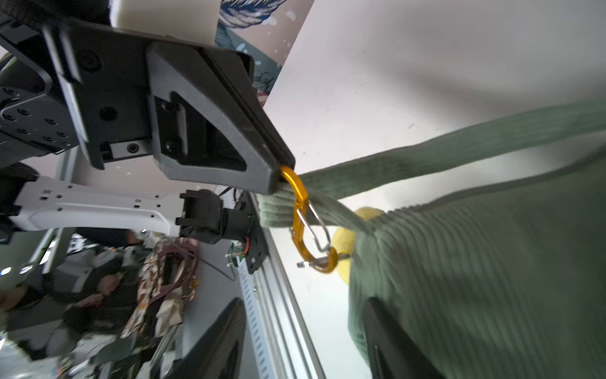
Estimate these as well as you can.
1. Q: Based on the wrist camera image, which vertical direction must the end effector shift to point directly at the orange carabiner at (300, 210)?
up
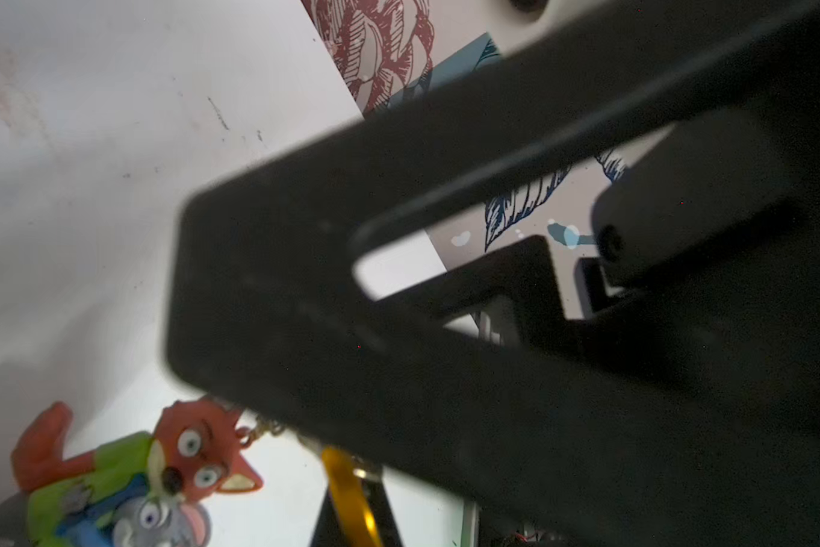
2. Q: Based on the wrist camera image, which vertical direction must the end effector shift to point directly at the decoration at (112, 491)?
down
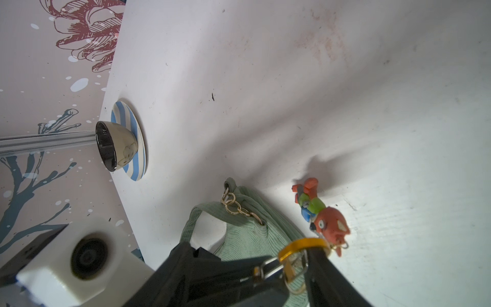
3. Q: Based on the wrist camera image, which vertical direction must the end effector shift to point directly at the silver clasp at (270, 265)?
down
